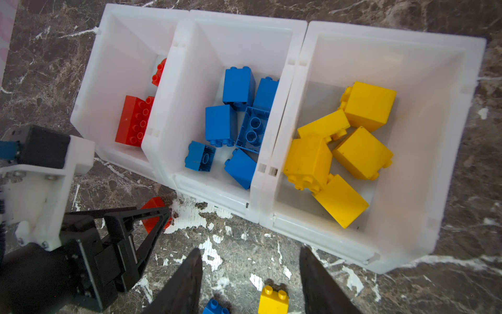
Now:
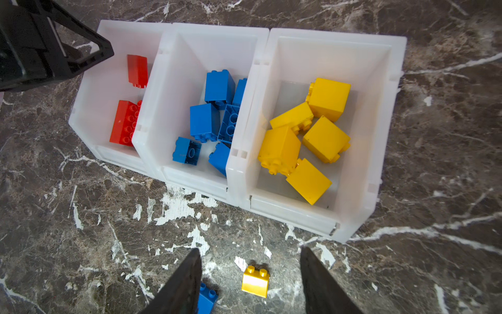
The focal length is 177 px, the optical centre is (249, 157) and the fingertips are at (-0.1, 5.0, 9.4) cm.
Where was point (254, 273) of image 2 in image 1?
[272, 295]
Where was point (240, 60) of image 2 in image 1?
[265, 56]
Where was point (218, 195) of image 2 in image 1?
[236, 209]
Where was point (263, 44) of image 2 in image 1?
[300, 41]
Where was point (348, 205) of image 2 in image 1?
[392, 235]
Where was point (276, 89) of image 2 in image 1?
[305, 92]
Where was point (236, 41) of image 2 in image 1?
[265, 35]
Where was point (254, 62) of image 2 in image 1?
[288, 61]
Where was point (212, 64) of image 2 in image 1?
[231, 59]
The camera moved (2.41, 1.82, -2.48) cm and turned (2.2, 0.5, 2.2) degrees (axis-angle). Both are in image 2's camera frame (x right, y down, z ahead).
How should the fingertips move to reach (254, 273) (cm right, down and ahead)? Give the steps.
Same point in image 1: (272, 295)
Lens distortion: small
With the camera's turn undone = (272, 295) rotated by (-2.2, -0.5, -2.2) degrees = (277, 305)
Parallax in y = 305 − 273 = 32 px
Pixels from centre = 305 − 157 = 148 px
Depth = (focal length × move down − pixels from centre × move ahead) ÷ parallax = (177 × 1.82 − 148 × (-2.48)) ÷ 32 = (322.14 − (-367.04)) ÷ 32 = 689.18 ÷ 32 = 21.5 cm
Right of the camera ≈ 0.5 cm
Down from the camera ≈ 13.3 cm
From the fingertips = (right, down, depth) − fingertips = (0.5, 13.3, 21.5) − (-0.1, 5.0, 9.4) = (0.6, 8.3, 12.1) cm
Between the fingers? no
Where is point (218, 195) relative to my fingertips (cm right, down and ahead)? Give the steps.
Same point in image 1: (236, 209)
Lens distortion: small
With the camera's turn undone = (236, 209) rotated by (-2.2, -0.5, -2.2) degrees = (236, 217)
Parallax in y = 217 − 195 = 22 px
Pixels from centre = 217 − 157 = 60 px
Depth = (focal length × move down − pixels from centre × move ahead) ÷ parallax = (177 × 1.82 − 60 × (-2.48)) ÷ 22 = (322.14 − (-148.8)) ÷ 22 = 470.94 ÷ 22 = 21.4 cm
Right of the camera ≈ -3.8 cm
Down from the camera ≈ 4.4 cm
From the fingertips = (right, down, depth) − fingertips = (-3.8, 4.4, 21.4) − (-0.1, 5.0, 9.4) = (-3.7, -0.6, 12.0) cm
Between the fingers? no
